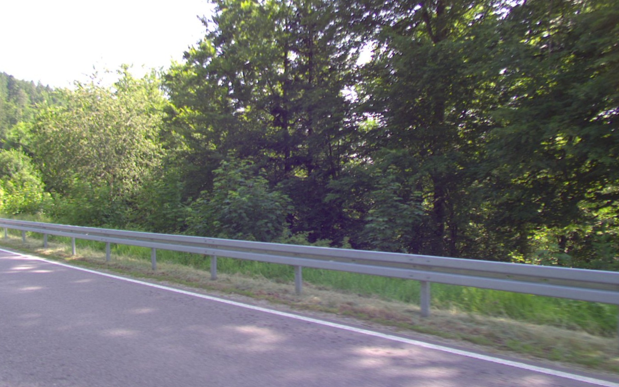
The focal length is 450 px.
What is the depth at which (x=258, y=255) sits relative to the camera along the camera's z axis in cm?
731

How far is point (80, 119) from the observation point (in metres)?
38.3

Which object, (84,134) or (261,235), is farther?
(84,134)

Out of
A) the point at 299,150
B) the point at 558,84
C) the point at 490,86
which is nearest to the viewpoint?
the point at 558,84

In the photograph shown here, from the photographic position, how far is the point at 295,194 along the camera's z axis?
22554mm

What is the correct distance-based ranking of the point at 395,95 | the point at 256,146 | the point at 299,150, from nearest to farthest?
the point at 395,95 < the point at 299,150 < the point at 256,146

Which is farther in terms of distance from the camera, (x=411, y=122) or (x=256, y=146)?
(x=256, y=146)

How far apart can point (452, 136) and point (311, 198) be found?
24.0 ft

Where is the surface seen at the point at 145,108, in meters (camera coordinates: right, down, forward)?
(-15.17, -7.66, 40.52)

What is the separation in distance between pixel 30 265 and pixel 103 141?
2759 centimetres

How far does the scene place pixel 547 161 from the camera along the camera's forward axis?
1208 cm

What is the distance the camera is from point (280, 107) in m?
21.9

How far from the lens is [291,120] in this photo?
2319 centimetres

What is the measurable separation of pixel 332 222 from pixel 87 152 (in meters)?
23.4

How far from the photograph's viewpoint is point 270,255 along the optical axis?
722 centimetres

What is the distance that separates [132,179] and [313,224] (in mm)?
24500

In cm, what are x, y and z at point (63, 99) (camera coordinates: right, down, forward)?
(-2139, -794, 3750)

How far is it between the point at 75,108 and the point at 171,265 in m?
29.1

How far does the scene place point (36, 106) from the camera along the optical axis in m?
35.9

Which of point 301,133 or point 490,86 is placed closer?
point 490,86

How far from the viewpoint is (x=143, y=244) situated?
9.40 metres

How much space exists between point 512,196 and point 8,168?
213 ft

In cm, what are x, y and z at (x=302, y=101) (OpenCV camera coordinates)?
(-36, -446, 2261)
